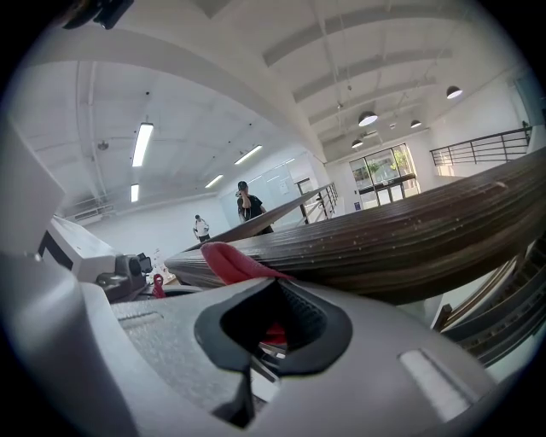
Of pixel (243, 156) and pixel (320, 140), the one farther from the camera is pixel (320, 140).
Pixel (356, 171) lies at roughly 5.95m from the camera.
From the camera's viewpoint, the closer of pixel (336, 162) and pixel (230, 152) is pixel (230, 152).
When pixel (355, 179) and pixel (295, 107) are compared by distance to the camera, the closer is pixel (295, 107).
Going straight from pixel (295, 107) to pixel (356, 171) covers 4.85m.
